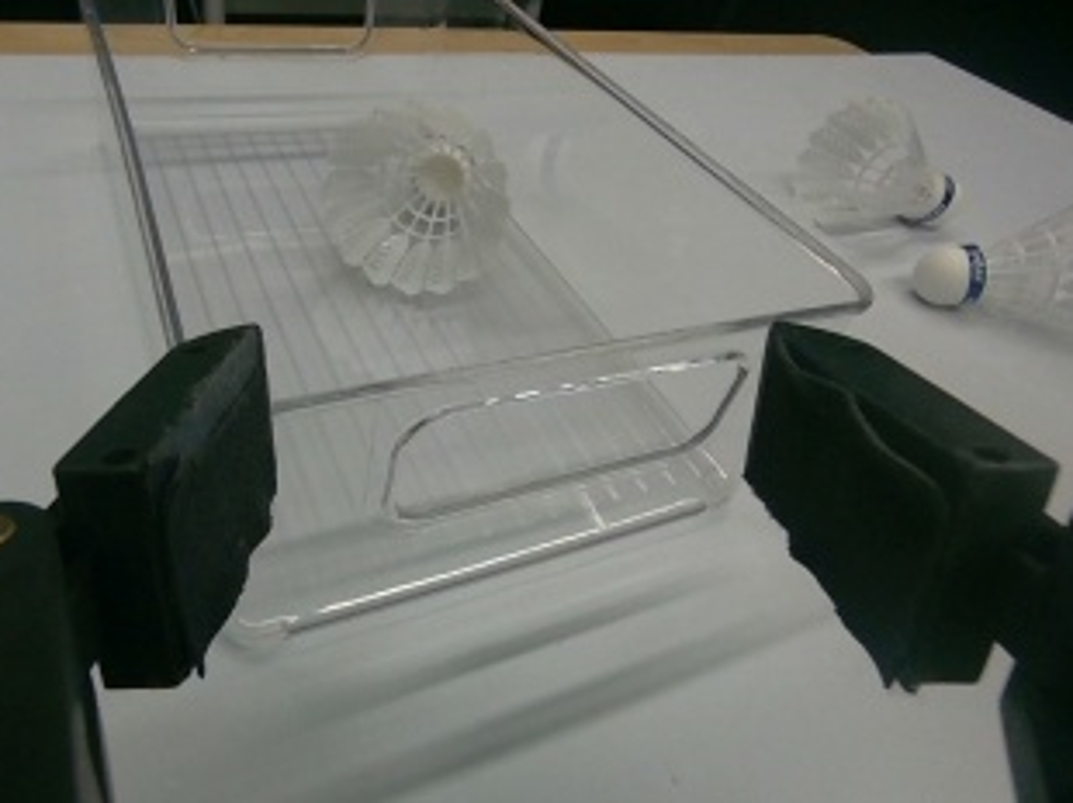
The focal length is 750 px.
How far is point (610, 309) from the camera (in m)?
0.292
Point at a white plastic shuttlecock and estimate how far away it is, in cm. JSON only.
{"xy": [417, 178], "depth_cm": 28.5}
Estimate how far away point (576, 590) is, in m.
0.197
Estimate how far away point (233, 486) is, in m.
0.087
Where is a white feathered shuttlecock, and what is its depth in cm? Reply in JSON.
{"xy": [870, 185], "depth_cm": 37.9}
